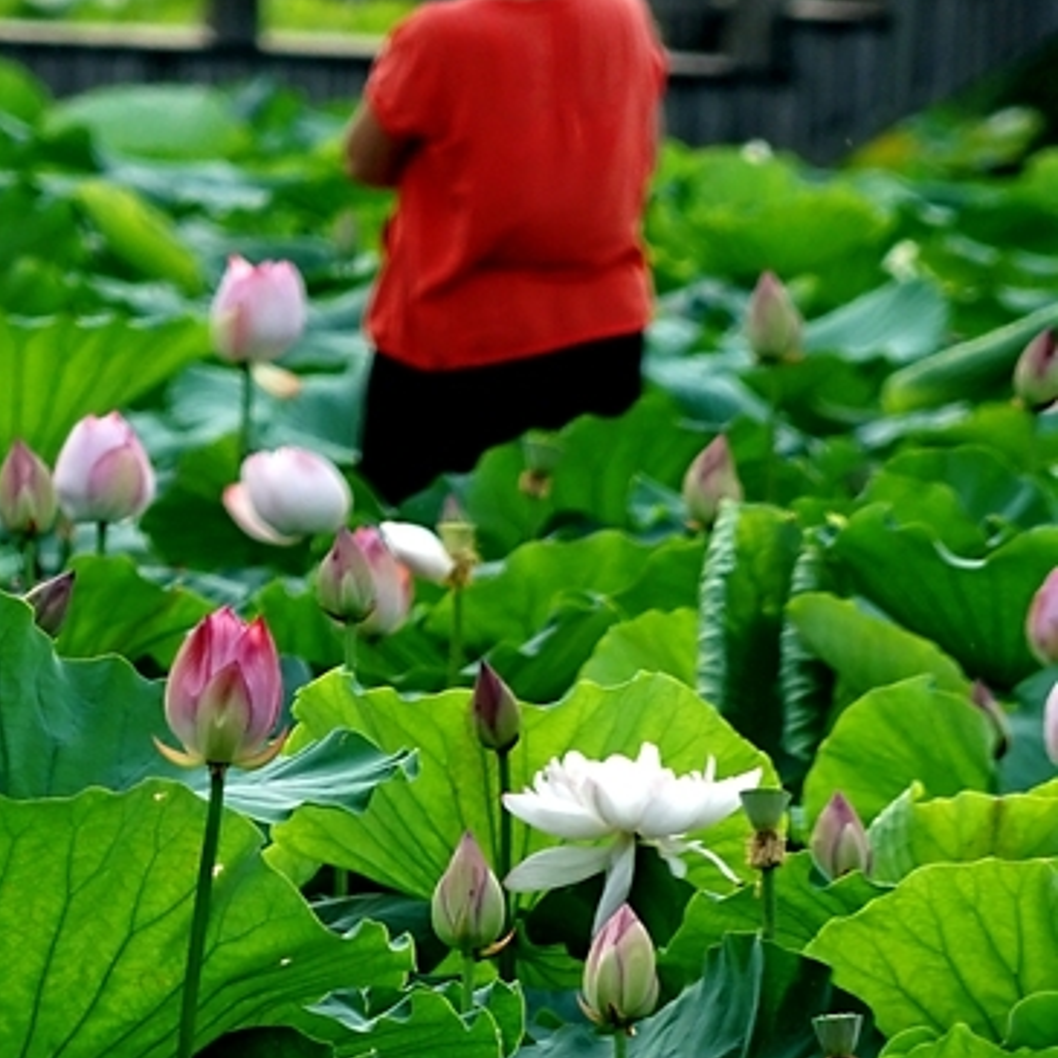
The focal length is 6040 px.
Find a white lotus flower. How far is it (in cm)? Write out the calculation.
Pixel: (621, 818)
Edge pixels: (508, 876), (760, 781)
Size in pixels = √((760 − 508)² + (876 − 781)²) = 269 px
Real size ≈ 20.4 cm
Distance from the camera = focal length × real size / size in pixels = 6040 × 20.4 / 269 = 458.1 cm
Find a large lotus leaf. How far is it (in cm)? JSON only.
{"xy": [10, 952], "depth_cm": 397.5}
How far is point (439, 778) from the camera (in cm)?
491.6
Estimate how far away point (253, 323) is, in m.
6.735
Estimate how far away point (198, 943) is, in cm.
393.4
